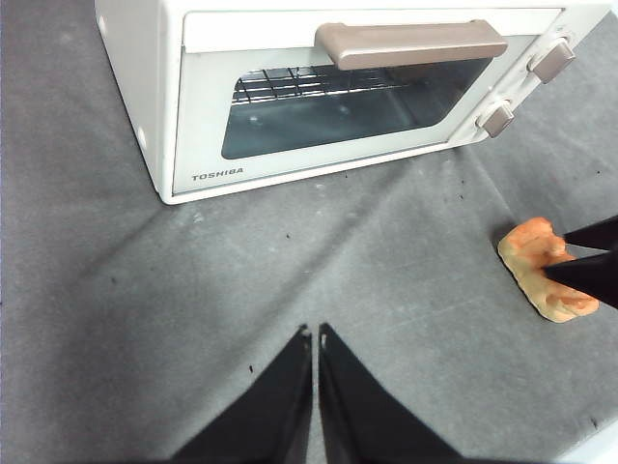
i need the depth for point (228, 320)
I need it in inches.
13.6
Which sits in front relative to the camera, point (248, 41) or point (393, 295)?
point (248, 41)
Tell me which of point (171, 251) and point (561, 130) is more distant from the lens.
point (561, 130)
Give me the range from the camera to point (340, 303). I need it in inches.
15.0
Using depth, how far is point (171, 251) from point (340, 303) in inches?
5.8
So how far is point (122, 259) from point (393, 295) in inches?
9.2
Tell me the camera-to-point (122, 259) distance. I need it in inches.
13.5
